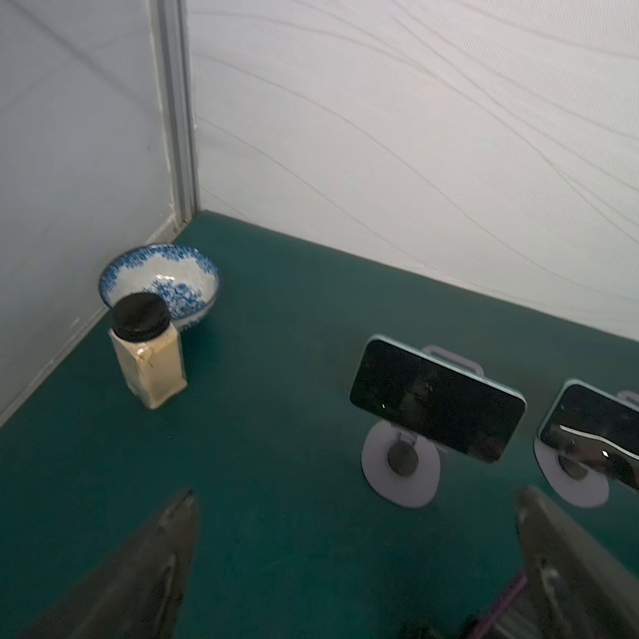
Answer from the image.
Estimate the distance that separates the phone stand seen at [401, 464] and the bowl seen at [171, 271]. Answer in cm.
About 34.3 centimeters
Okay, and how long is the jar? Answer in cm.
About 10.8 centimeters
What's the distance to the phone stand seen at [401, 464] from the camera position? Answer in cm.
About 36.7 centimeters
